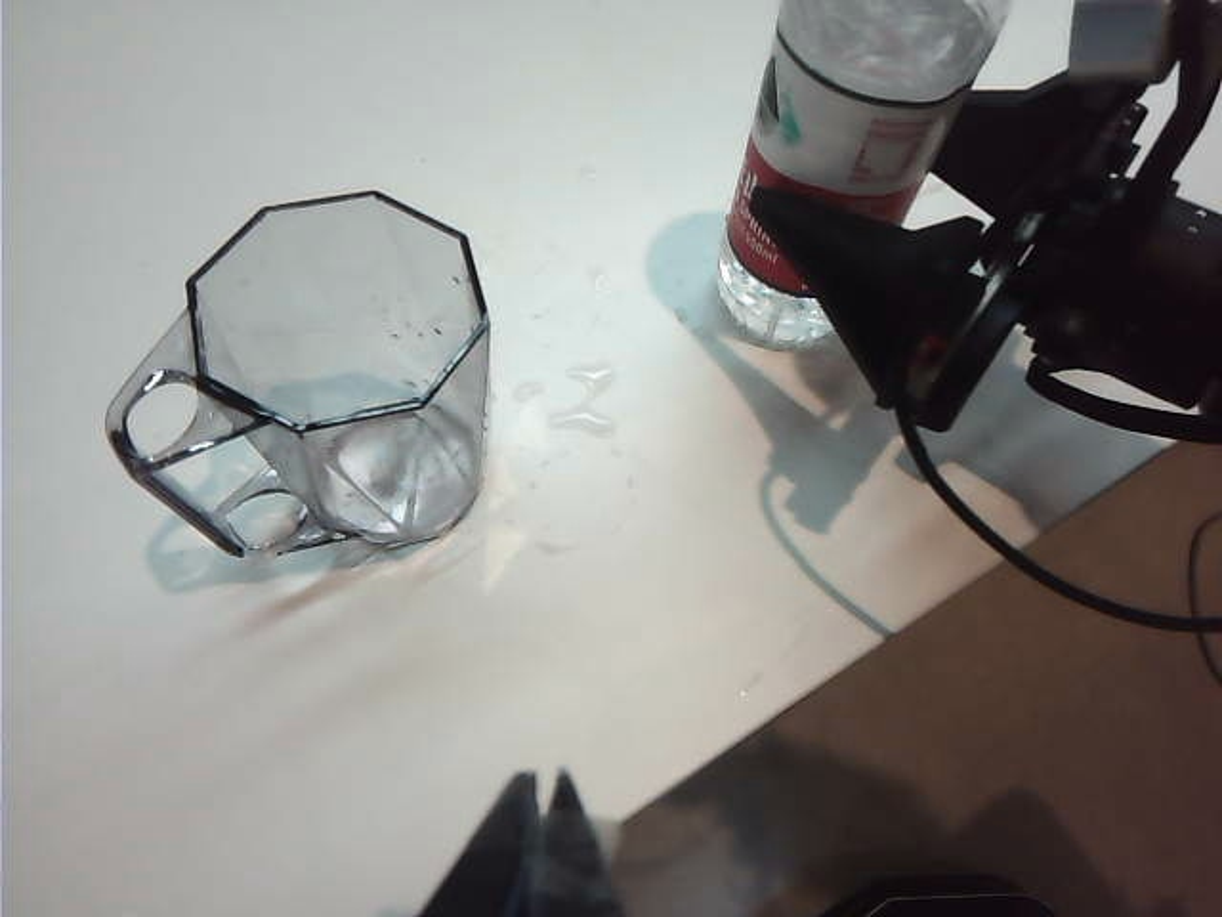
shallower of the bottle and the mug	The bottle
the mug real width	96mm
